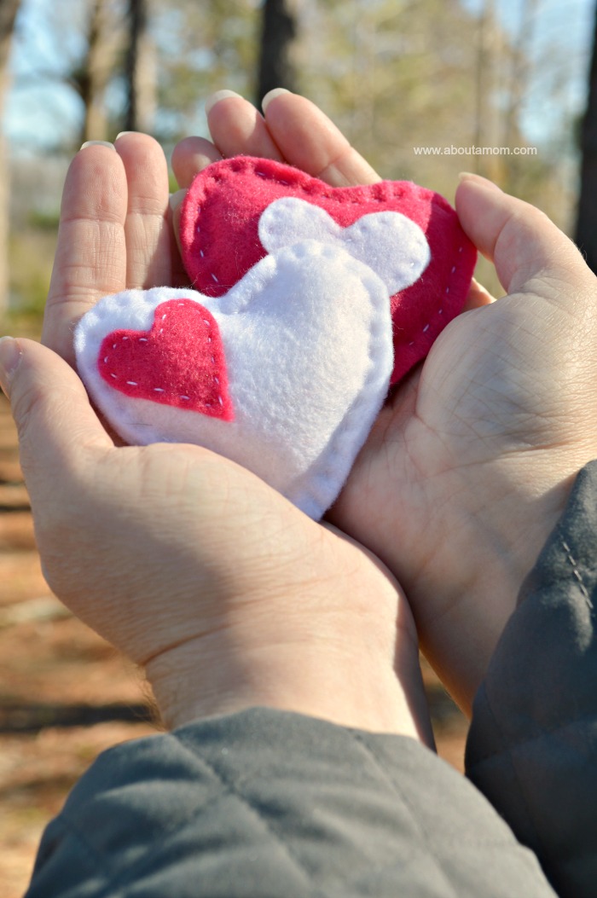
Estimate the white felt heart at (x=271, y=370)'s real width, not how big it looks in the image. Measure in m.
0.08 meters.
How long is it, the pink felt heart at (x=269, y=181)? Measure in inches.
3 inches.
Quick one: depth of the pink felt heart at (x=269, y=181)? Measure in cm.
36 centimeters.
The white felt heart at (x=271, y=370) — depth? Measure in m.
0.32 meters.
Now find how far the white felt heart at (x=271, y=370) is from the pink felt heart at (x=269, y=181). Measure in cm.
7 centimeters.
